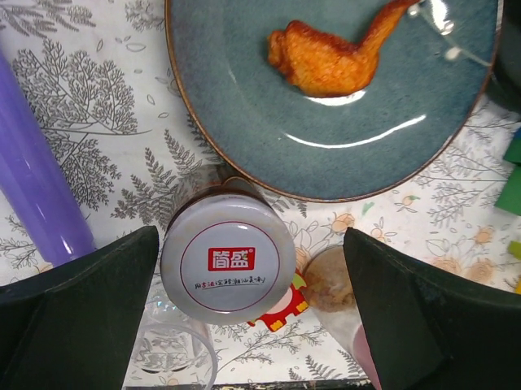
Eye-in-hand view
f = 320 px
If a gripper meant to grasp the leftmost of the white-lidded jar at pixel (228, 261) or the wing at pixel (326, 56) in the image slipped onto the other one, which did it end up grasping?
the wing
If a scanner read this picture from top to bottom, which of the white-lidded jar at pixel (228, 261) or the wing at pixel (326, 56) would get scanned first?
the wing
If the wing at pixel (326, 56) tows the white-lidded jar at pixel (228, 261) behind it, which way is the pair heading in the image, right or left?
right
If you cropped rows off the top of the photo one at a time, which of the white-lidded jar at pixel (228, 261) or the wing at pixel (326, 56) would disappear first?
the wing
